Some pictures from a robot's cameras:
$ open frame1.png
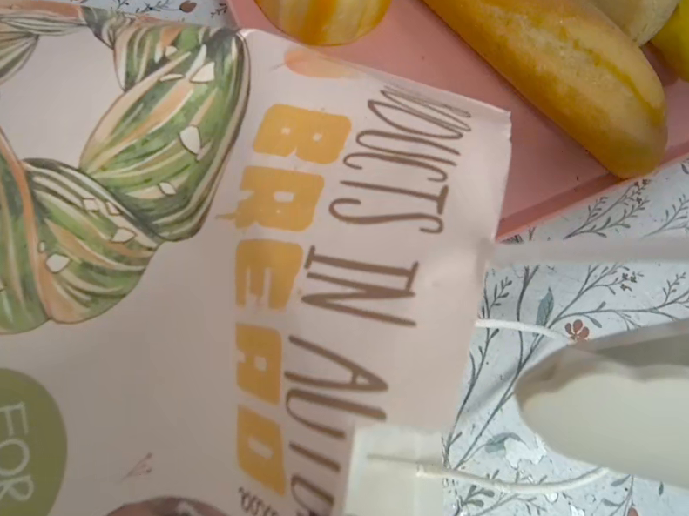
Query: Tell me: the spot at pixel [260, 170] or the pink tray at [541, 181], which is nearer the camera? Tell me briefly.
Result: The spot at pixel [260, 170], by the look of it.
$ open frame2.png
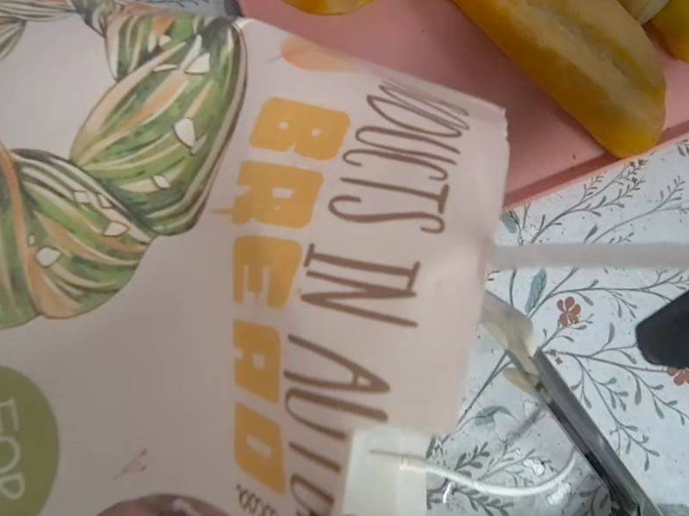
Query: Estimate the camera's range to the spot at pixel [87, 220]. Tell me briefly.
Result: Around 5.4 inches.
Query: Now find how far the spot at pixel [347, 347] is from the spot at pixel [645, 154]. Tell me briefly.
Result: Close to 11.9 inches.
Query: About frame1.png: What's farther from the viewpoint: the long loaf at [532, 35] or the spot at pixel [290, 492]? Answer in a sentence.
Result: The long loaf at [532, 35] is deeper.
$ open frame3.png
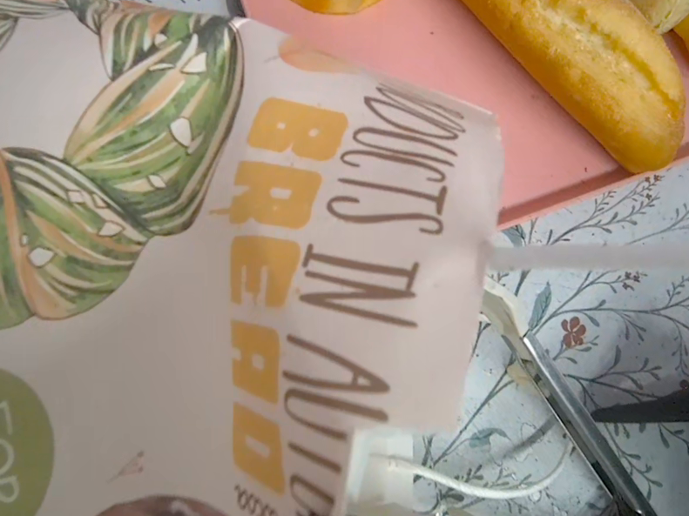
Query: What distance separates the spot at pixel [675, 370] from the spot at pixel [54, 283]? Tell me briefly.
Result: 12.9 inches
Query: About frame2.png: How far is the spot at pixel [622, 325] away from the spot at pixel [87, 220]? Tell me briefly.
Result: Close to 12.1 inches.
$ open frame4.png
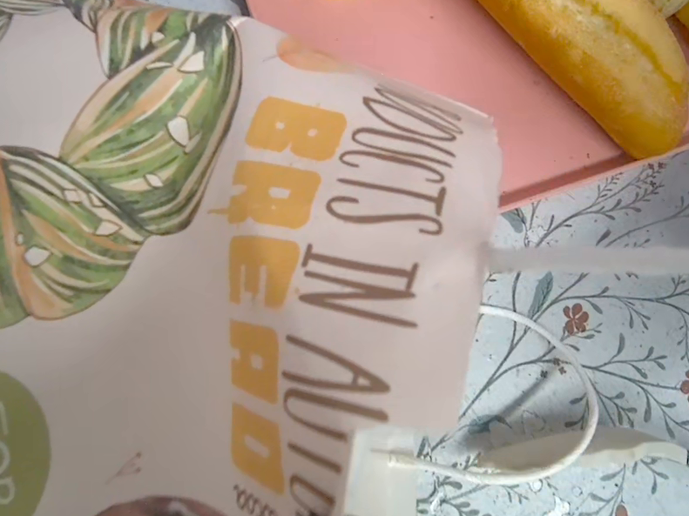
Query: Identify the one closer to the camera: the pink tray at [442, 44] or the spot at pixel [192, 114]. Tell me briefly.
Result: Should be the spot at pixel [192, 114].
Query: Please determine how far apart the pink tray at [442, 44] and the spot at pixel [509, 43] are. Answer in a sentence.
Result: It comes to 1.6 inches.
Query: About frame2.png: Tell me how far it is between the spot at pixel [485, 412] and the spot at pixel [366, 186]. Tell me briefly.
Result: About 9.0 inches, straight-line.
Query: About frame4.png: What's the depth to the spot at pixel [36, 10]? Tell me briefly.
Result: Maybe 5.7 inches.
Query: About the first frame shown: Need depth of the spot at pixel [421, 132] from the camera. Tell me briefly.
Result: Depth: 5.4 inches.
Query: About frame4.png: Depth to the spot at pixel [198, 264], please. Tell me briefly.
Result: Roughly 5.1 inches.
